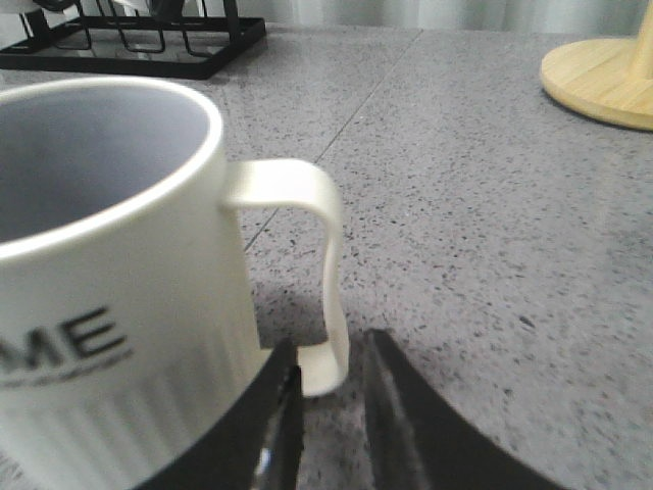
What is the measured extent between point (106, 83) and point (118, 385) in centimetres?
7.3

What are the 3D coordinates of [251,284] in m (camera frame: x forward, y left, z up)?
(0.212, 0.030, -0.022)

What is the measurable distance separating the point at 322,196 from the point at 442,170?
18.1cm

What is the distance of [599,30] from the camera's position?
456 mm

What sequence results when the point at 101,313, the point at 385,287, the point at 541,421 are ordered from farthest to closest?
the point at 385,287 > the point at 541,421 > the point at 101,313

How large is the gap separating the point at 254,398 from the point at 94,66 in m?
0.435

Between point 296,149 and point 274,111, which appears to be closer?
point 296,149

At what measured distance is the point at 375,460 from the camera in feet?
0.330

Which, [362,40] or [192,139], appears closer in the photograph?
[192,139]

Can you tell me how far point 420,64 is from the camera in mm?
410

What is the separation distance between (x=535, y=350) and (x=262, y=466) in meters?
0.137

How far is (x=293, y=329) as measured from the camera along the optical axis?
0.623 ft

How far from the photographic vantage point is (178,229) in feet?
0.312

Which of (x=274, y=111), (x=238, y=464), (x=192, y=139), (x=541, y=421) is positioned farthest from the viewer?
(x=274, y=111)

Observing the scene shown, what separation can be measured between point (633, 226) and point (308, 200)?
0.608 feet

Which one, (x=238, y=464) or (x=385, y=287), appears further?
(x=385, y=287)

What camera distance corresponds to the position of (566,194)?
0.821ft

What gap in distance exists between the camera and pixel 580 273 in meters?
0.205

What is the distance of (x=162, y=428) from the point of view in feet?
0.394

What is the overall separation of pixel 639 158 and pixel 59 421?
0.954 feet

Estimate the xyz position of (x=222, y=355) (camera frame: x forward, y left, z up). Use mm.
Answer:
(125, 25, -30)

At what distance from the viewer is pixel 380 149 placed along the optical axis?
30.0 centimetres

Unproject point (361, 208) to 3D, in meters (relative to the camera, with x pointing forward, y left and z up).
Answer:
(0.252, -0.019, 0.012)
